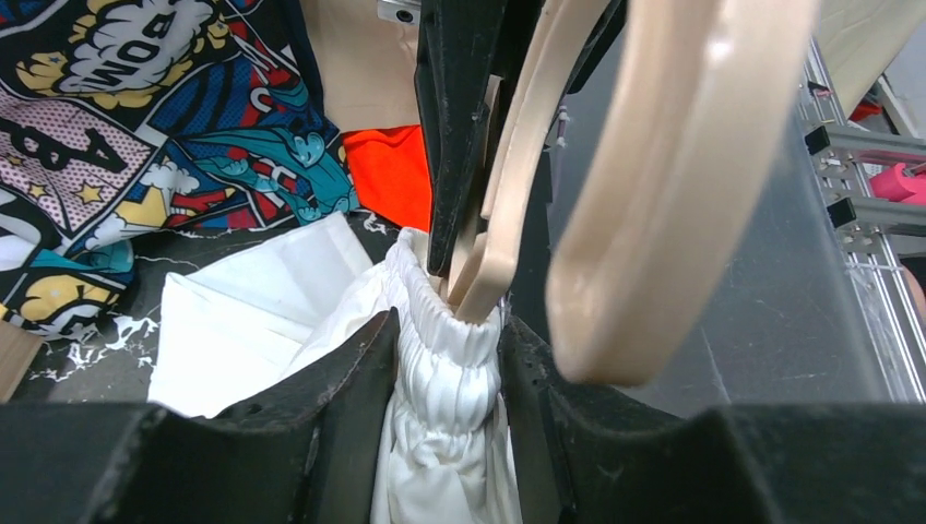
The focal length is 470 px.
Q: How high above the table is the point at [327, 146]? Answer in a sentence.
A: Its height is 3.3 cm.
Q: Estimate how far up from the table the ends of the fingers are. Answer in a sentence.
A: The drop is 27.1 cm.
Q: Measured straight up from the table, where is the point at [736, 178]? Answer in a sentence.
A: Its height is 37.9 cm.
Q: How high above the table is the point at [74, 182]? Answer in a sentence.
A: Its height is 5.2 cm.
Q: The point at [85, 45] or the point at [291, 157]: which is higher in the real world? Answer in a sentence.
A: The point at [85, 45] is higher.
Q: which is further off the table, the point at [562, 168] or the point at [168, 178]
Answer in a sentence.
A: It's the point at [168, 178].
